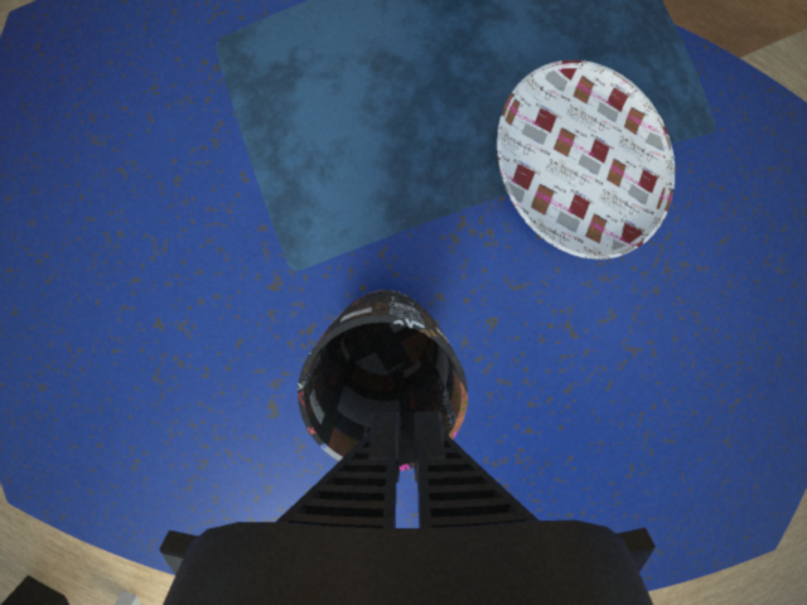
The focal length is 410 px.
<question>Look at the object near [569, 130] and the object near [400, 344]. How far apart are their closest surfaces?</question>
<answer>0.114 metres</answer>
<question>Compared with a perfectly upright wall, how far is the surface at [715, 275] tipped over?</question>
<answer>90°</answer>
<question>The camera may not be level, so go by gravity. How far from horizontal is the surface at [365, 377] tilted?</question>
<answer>85°</answer>
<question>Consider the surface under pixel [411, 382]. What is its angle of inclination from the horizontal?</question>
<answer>86°</answer>
